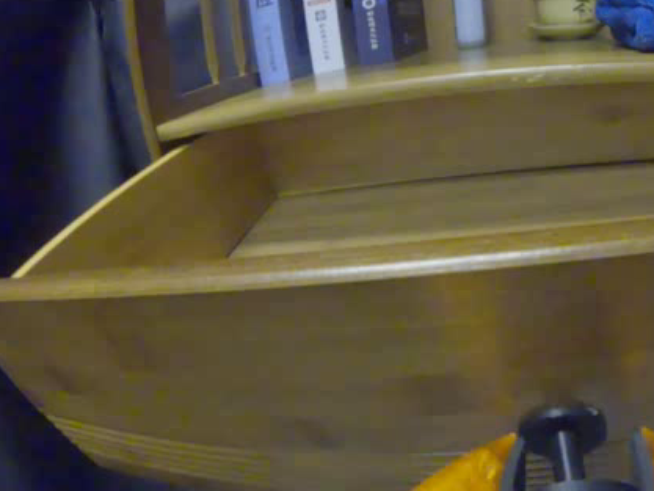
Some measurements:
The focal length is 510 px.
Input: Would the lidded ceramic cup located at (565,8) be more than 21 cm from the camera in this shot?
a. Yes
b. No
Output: a
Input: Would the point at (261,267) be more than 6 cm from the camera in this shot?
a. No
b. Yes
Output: b
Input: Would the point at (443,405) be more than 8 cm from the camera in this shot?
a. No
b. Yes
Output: b
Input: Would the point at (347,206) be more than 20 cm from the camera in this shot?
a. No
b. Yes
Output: b
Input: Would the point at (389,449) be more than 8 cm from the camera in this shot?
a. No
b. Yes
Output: b
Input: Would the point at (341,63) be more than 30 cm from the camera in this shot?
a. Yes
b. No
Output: a
